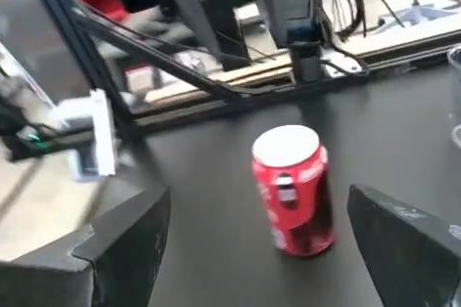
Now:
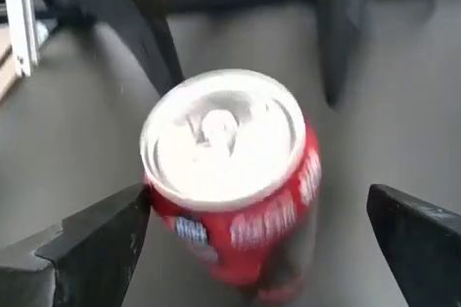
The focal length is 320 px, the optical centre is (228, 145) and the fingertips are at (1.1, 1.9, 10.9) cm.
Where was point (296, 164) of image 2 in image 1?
[315, 150]
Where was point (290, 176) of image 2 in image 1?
[313, 154]
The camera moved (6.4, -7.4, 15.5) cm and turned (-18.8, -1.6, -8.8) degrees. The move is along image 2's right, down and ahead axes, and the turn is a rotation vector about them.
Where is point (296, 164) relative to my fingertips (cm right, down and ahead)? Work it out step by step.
In image 1: (315, 150)
Lens distortion: small
With the camera's turn undone = (315, 150) rotated by (18.8, 1.6, 8.8) degrees = (335, 57)
Shift in y = 57 - 164 = -107 px
Pixels from centre = 57 - 145 = -88 px
Depth = (focal length * move down - pixels from centre * move ahead) / shift = (320 * (-7.4) - (-88) * 15.5) / (-107) = (-2368 - (-1364)) / (-107) = -1004 / (-107) = 9.4 cm
Right of the camera = (x - centre x) * depth / focal length = (296 - 228) * 9.4 / 320 = 2.0 cm
Down from the camera = (y - centre y) * depth / focal length = (164 - 145) * 9.4 / 320 = 0.6 cm
Offset = (right, down, depth) - fingertips = (2.0, 0.6, 9.4) - (1.1, 1.9, 10.9) = (0.9, -1.3, -1.5) cm
Between the fingers? maybe
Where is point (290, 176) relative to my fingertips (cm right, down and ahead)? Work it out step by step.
In image 1: (313, 154)
Lens distortion: small
With the camera's turn undone = (313, 154) rotated by (18.8, 1.6, 8.8) degrees = (332, 61)
Shift in y = 61 - 176 = -115 px
Pixels from centre = 61 - 145 = -84 px
Depth = (focal length * move down - pixels from centre * move ahead) / shift = (320 * (-7.4) - (-84) * 15.5) / (-115) = (-2368 - (-1302)) / (-115) = -1066 / (-115) = 9.3 cm
Right of the camera = (x - centre x) * depth / focal length = (290 - 228) * 9.3 / 320 = 1.8 cm
Down from the camera = (y - centre y) * depth / focal length = (176 - 145) * 9.3 / 320 = 0.9 cm
Offset = (right, down, depth) - fingertips = (1.8, 0.9, 9.3) - (1.1, 1.9, 10.9) = (0.7, -1.0, -1.6) cm
Between the fingers? maybe
